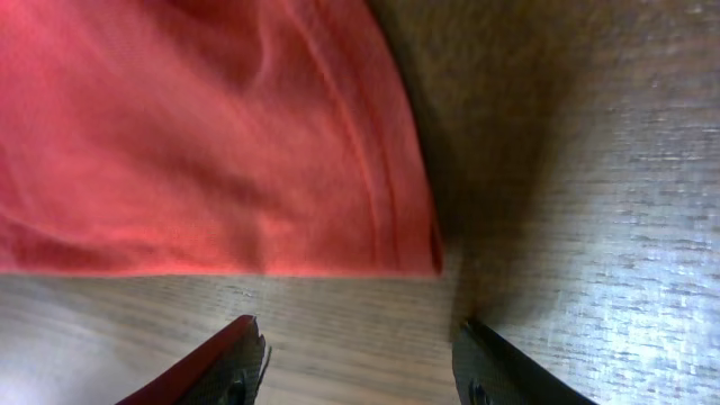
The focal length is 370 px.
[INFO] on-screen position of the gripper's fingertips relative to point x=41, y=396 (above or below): above
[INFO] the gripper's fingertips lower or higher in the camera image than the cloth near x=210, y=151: lower
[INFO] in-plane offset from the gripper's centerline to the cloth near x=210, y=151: 41 millimeters to the left / 41 millimeters up
